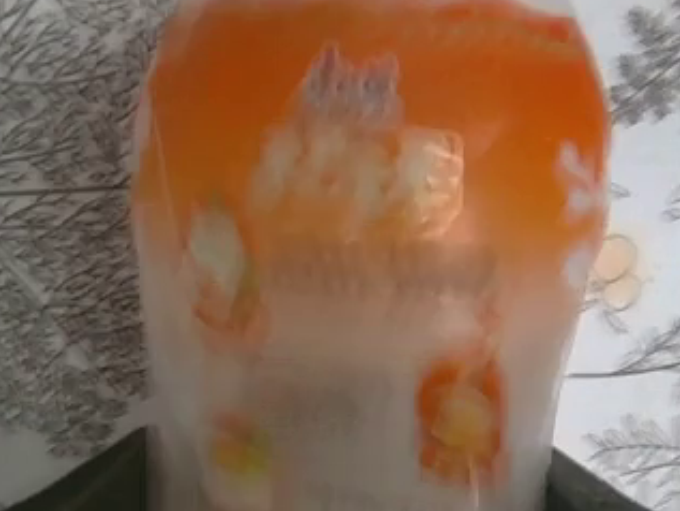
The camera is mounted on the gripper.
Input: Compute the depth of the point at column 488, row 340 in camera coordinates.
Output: Depth: 10.4 centimetres.
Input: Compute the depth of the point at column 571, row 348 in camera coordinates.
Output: Depth: 17.0 centimetres.
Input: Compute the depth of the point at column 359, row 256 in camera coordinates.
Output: Depth: 10.0 centimetres.
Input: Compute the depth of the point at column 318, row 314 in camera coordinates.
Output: Depth: 10.2 centimetres.
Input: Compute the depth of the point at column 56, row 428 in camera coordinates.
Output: Depth: 14.8 centimetres.
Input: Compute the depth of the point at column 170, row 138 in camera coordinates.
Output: Depth: 10.4 centimetres.
